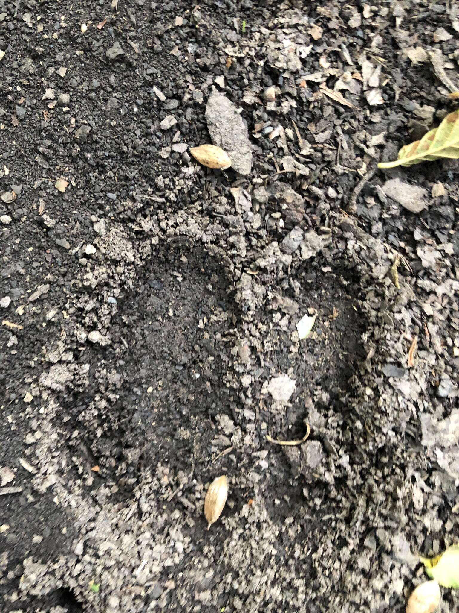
**What's the actual width across the flat gray rock at (x=229, y=132) in centimeters? Number only.**
1.0

**From where this photo was taken, how far away is the flat gray rock at (x=229, y=132) in centimeters? Number only.**
14.6

**width of the almond-shaped seed at (x=215, y=500) in centimeters? Number only.**
0.5

**Next: overall length of the flat gray rock at (x=229, y=132). [centimeters] Number only.**
2.4

**Estimate how far from the lens the almond-shaped seed at (x=215, y=500) is. [centimeters] Number only.**
13.8

